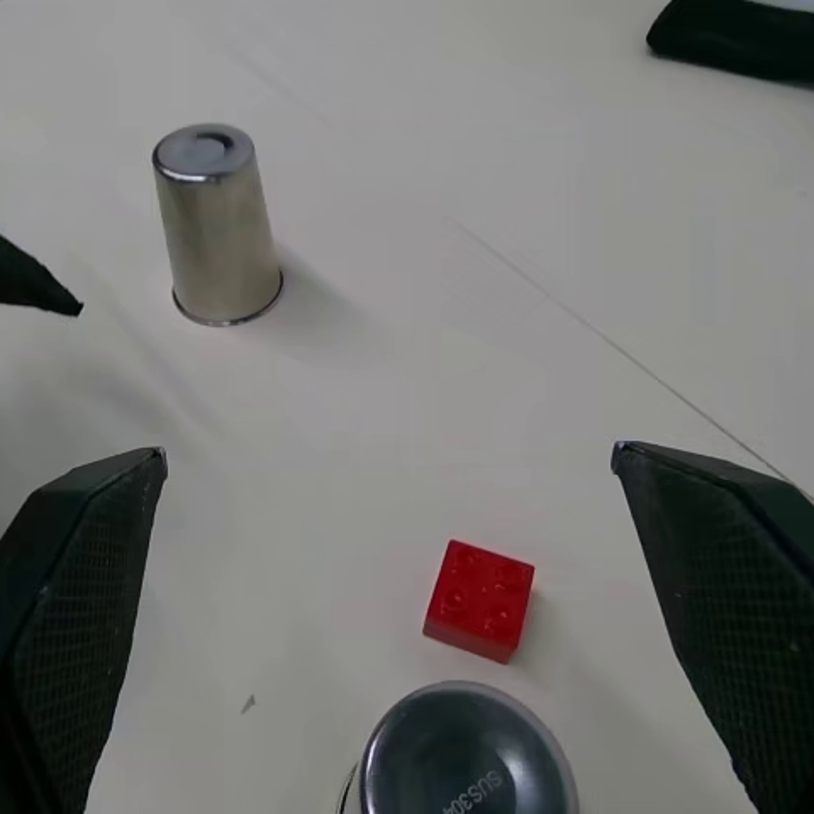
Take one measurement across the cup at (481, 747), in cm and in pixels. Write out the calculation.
Physical size ≈ 4.4 cm
Opposite edges: (367, 747), (560, 747)
Size in pixels = 560 - 367 = 193 px
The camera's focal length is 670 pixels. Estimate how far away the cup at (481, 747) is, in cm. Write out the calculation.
Depth = focal length × physical size / size in pixels = 670 × 4.4 / 193 = 15.3 cm
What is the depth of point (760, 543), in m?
0.068
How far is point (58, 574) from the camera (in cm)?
6.5
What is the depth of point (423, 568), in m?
0.245
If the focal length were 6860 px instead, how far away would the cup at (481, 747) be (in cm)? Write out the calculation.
Depth = focal length × physical size / size in pixels = 6860 × 4.4 / 193 = 156.4 cm
